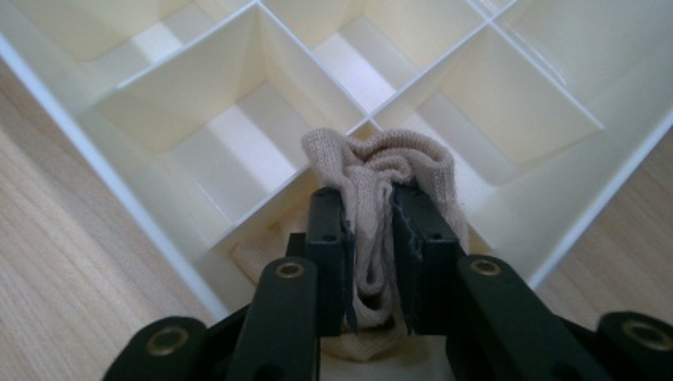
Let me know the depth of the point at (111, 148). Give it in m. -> 0.107 m
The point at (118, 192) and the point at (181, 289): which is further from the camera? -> the point at (181, 289)
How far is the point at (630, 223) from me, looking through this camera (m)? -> 0.167 m
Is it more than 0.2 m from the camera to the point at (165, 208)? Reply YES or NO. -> NO
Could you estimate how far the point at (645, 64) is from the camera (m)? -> 0.141 m
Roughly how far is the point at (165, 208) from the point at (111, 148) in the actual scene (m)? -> 0.044 m
